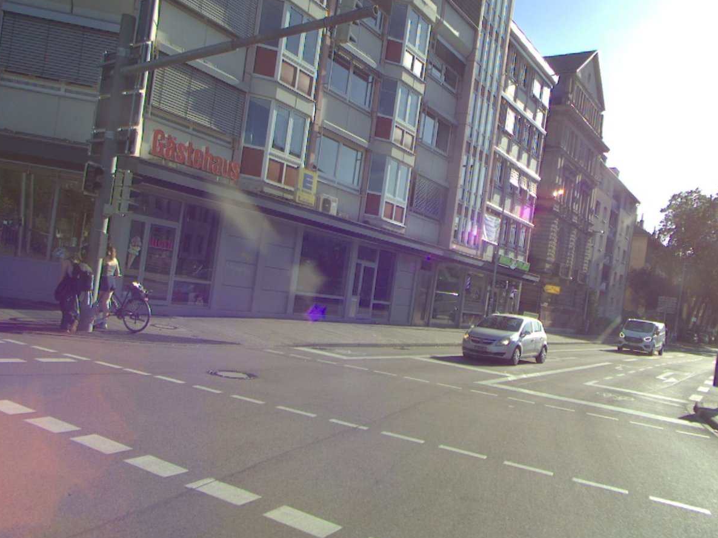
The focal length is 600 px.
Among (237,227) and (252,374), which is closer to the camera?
(252,374)

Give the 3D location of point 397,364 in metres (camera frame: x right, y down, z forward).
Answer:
(0.91, 2.20, 14.14)

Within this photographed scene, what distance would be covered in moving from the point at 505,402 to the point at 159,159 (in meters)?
10.4

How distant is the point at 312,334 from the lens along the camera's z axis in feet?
58.3

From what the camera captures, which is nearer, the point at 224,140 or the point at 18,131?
the point at 18,131

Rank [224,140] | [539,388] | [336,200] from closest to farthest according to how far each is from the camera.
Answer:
[539,388], [224,140], [336,200]

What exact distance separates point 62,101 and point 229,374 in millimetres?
9371

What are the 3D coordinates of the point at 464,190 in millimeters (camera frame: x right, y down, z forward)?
(5262, -3752, 29645)

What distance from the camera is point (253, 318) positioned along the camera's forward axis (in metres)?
19.3

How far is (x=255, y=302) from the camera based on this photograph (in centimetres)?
1958

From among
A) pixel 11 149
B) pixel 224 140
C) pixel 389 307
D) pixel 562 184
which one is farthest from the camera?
pixel 562 184

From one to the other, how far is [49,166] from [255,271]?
6875mm

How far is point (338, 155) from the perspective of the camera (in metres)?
22.4

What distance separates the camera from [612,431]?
8.75 meters

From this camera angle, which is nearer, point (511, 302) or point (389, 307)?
point (389, 307)

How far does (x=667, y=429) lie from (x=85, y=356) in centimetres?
936

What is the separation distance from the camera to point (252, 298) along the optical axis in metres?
19.5

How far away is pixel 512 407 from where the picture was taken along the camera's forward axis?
987 cm

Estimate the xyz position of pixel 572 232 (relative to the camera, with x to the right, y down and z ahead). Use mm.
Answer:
(16914, -2734, 46960)

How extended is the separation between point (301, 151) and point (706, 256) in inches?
2566

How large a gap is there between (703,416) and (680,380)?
28.4 feet

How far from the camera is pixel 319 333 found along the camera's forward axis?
18319 mm

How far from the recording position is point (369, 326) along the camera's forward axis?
23.8 meters
